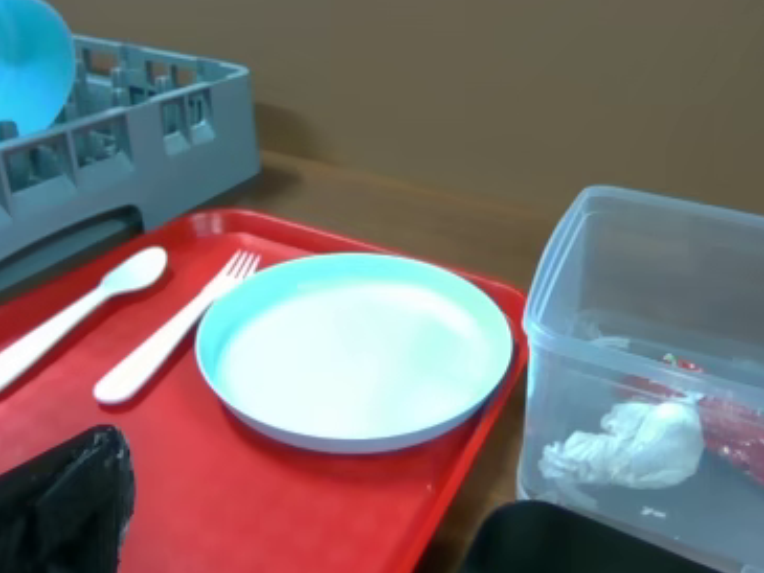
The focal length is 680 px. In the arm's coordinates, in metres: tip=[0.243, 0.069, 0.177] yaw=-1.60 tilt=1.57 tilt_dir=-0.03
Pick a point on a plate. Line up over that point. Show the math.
Plate: pixel (354, 341)
Spot straight below the gripper: below the picture
Error right in the picture ≈ -0.050 m
Error up in the picture ≈ 0.276 m
Picture right, in the arm's axes = (cos(yaw), sin(yaw)) = (cos(-1.60), sin(-1.60)) = (-0.029, -1.000)
Picture up, in the arm's axes = (-sin(yaw), cos(yaw)) = (1.000, -0.029)
Move = error right · picture right + error up · picture up = -0.050 · (-0.029, -1.000) + 0.276 · (1.000, -0.029) = (0.277, 0.042) m
Target = tip + move = (0.243, 0.069) + (0.277, 0.042) = (0.520, 0.111) m
Distance to move = √(0.277² + 0.042²) = 0.280 m
Lined up already (within 0.02 m)? 0.280 ≥ 0.02, so no
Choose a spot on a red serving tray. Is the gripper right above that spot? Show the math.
Red serving tray: pixel (262, 515)
Spot straight below the gripper: below the picture
Error right in the picture ≈ -0.072 m
Error up in the picture ≈ 0.146 m
Picture right, in the arm's axes = (cos(yaw), sin(yaw)) = (cos(-1.60), sin(-1.60)) = (-0.029, -1.000)
Picture up, in the arm's axes = (-sin(yaw), cos(yaw)) = (1.000, -0.029)
Move = error right · picture right + error up · picture up = -0.072 · (-0.029, -1.000) + 0.146 · (1.000, -0.029) = (0.148, 0.068) m
Target = tip + move = (0.243, 0.069) + (0.148, 0.068) = (0.391, 0.137) m
Distance to move = √(0.148² + 0.068²) = 0.163 m
Lined up (within 0.02 m)? 0.163 ≥ 0.02, so no
